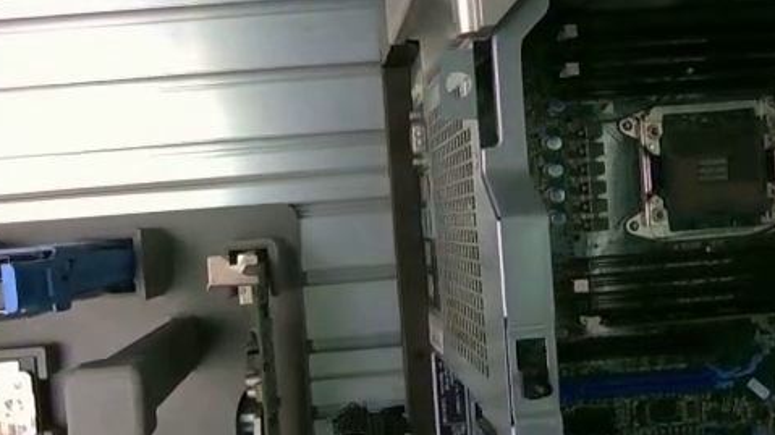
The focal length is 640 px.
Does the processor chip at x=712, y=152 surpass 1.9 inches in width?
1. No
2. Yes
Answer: 2. Yes
